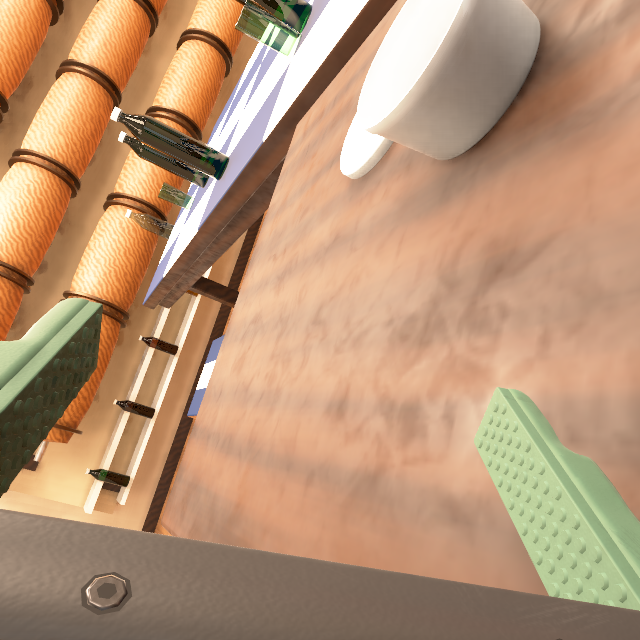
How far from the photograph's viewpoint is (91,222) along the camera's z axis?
405.6 centimetres

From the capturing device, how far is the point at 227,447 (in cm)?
51.1

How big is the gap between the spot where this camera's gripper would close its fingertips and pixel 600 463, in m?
0.097

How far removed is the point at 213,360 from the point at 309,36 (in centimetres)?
149.3

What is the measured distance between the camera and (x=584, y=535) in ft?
0.346

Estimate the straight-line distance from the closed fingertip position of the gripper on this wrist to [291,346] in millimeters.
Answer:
307

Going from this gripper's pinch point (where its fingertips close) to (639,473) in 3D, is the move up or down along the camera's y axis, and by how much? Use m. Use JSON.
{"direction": "down", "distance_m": 0.028}

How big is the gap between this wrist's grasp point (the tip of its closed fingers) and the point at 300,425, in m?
0.234

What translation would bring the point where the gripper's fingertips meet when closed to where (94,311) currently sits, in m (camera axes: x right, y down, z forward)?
(-0.052, -0.018, -0.016)

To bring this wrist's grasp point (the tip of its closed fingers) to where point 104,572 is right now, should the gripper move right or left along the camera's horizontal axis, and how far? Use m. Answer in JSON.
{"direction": "left", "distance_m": 0.017}

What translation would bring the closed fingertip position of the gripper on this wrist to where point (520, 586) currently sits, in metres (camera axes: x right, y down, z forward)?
(0.071, 0.071, 0.022)

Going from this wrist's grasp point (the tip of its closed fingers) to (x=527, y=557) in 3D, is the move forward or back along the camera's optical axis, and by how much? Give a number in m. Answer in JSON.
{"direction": "forward", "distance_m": 0.024}

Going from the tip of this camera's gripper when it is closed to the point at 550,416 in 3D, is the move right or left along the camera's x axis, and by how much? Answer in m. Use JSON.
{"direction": "right", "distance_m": 0.087}

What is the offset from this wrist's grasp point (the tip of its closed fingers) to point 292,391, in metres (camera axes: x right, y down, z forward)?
(-0.016, 0.040, 0.265)

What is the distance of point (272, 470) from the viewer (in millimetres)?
393

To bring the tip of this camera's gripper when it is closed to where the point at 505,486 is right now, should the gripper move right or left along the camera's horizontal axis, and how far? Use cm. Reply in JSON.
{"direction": "right", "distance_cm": 5.3}

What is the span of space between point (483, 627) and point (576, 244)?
0.596ft

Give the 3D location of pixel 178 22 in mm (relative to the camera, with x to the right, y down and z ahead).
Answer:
(-1234, -2593, 4663)

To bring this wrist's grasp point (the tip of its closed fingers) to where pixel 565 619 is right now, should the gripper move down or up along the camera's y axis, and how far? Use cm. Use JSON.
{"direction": "down", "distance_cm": 2.0}

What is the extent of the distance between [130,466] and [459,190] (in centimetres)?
393.5
